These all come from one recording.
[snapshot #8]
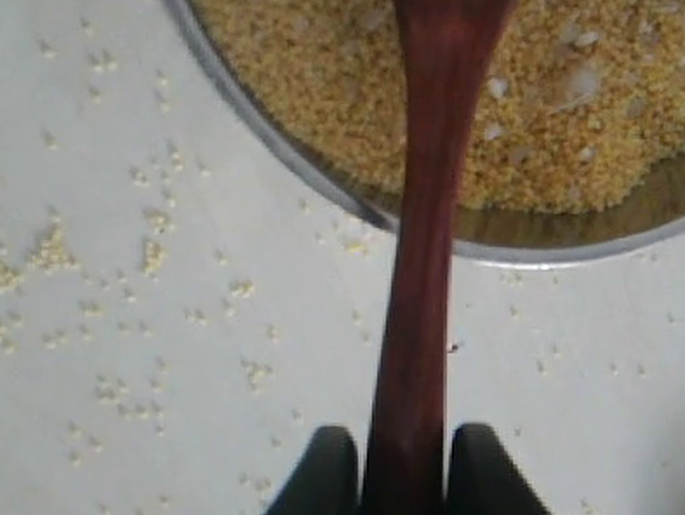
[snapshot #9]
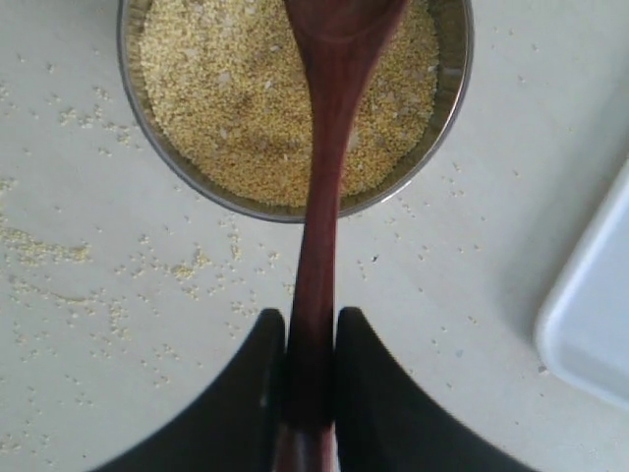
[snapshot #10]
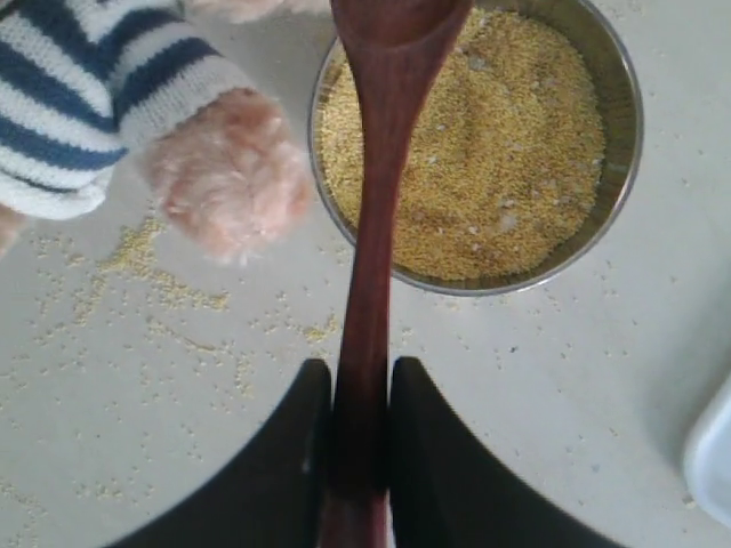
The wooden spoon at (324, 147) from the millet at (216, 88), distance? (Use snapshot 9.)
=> approx 11.4 cm
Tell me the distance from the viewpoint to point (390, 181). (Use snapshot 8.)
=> That's 14.4 cm.
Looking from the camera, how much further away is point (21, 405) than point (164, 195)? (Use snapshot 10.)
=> The gap is 15.5 cm.
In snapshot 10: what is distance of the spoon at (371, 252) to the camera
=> That's 10.9 cm.
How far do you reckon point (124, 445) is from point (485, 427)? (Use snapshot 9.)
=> Around 21.3 cm, point to point.
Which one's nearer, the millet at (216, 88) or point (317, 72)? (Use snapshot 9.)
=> Point (317, 72) is nearer the lens.
